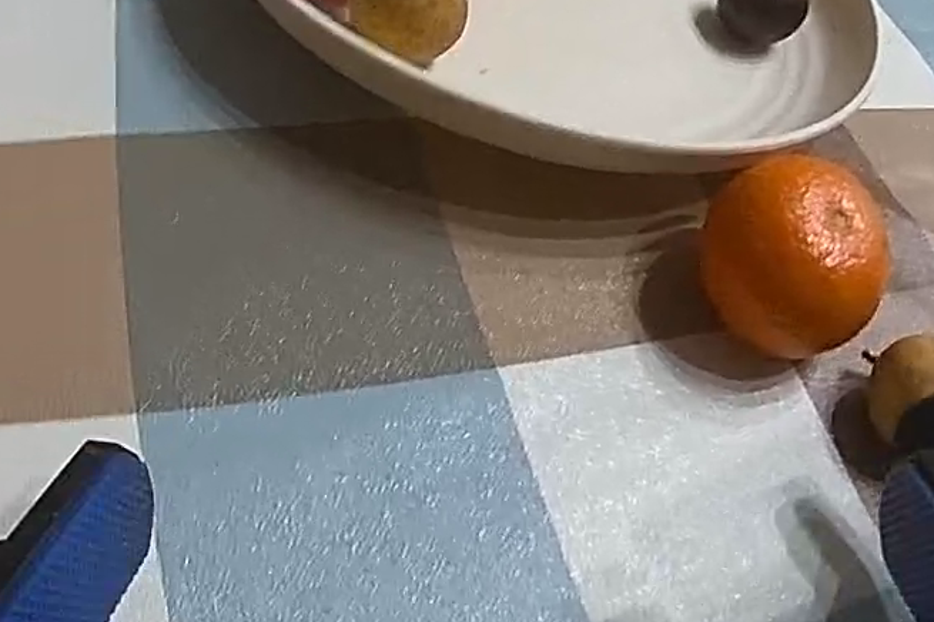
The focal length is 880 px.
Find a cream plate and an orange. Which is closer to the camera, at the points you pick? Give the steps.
Cream plate: at (589, 52), depth ≈ 22.5 cm
Orange: at (794, 233), depth ≈ 16.0 cm
Compare the depths: 16.0 < 22.5
Answer: orange
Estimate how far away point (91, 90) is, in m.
0.174
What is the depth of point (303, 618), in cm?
11.9
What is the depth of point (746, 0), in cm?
23.7
